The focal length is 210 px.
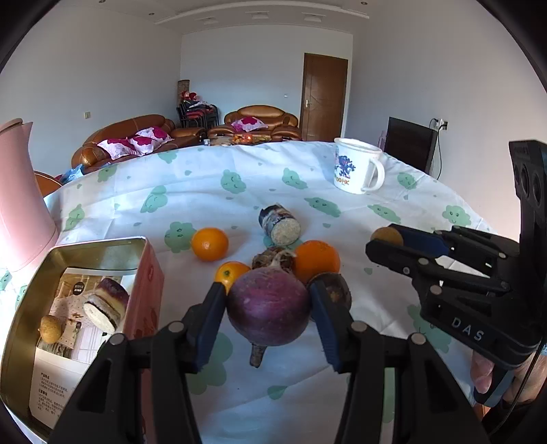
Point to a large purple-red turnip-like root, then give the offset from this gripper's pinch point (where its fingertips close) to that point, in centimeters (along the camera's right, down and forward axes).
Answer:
[268, 307], offset (0.1, 0.2, -3.2)

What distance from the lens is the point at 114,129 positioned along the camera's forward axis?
1912 millimetres

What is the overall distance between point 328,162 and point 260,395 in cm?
45.3

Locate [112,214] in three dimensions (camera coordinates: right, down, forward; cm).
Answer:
(-26.3, -3.2, 28.2)

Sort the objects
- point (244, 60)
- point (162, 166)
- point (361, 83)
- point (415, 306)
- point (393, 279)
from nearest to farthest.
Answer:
point (415, 306) < point (393, 279) < point (162, 166) < point (361, 83) < point (244, 60)

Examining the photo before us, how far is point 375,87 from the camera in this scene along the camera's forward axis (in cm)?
221.7

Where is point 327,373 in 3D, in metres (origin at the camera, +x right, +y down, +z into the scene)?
(0.043, 0.101, 0.123)

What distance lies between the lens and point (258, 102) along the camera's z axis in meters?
3.533

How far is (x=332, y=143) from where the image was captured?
0.481 meters

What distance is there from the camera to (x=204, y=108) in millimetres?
3288

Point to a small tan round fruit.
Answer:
(51,329)

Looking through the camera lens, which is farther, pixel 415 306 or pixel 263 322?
pixel 415 306

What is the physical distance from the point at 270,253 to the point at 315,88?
4.334 m

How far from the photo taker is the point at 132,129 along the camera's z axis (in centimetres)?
218.8

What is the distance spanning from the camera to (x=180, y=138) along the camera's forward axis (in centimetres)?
269.3

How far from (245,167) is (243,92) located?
4060 mm

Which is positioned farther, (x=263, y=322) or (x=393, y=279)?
(x=393, y=279)

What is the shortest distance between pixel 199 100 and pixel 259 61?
1456 mm

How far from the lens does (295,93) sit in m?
3.388

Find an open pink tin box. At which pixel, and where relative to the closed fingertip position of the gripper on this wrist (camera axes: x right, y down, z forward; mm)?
(103, 249), offset (-169, -18, 35)
